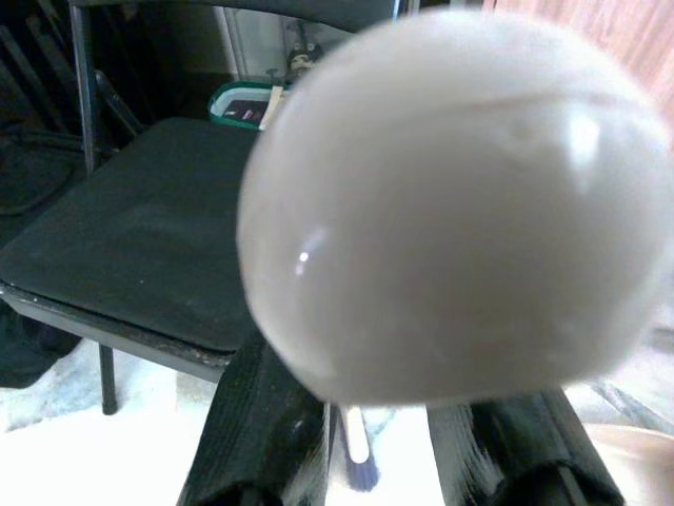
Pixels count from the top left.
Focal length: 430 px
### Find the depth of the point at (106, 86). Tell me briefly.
64.8 cm.

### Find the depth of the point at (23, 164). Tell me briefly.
91.8 cm.

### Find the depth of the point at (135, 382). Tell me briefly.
85.0 cm.

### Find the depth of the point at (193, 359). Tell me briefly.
41.5 cm.

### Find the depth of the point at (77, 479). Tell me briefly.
74.3 cm.

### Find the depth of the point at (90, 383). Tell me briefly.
85.4 cm.

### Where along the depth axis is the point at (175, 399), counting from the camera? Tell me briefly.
82.5 cm or so.

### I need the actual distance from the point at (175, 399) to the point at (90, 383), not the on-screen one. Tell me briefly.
Somewhere around 18.8 cm.

